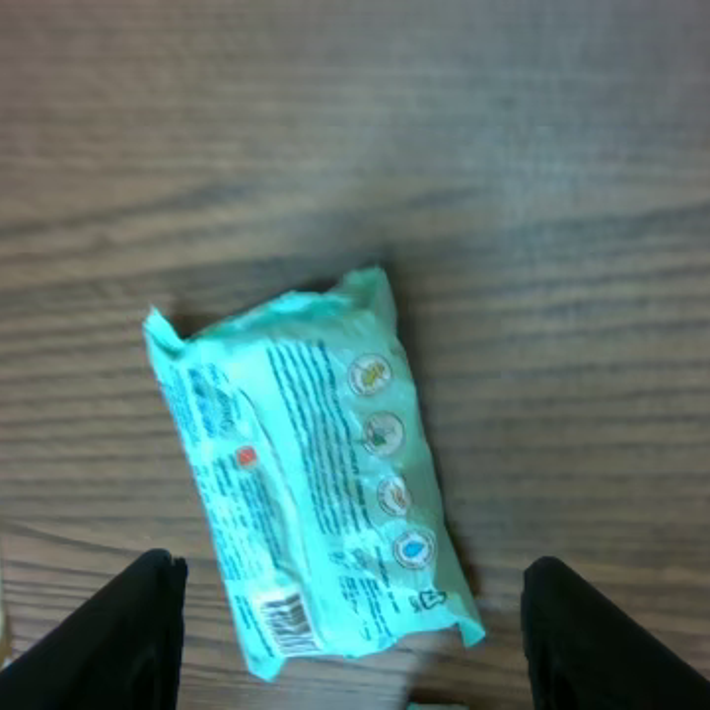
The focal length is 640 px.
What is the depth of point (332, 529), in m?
0.189
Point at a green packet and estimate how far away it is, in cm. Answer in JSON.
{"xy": [288, 383], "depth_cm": 18.0}
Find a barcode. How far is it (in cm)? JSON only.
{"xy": [284, 614], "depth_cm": 19.7}
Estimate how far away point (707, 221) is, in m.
0.189
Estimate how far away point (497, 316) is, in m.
0.199
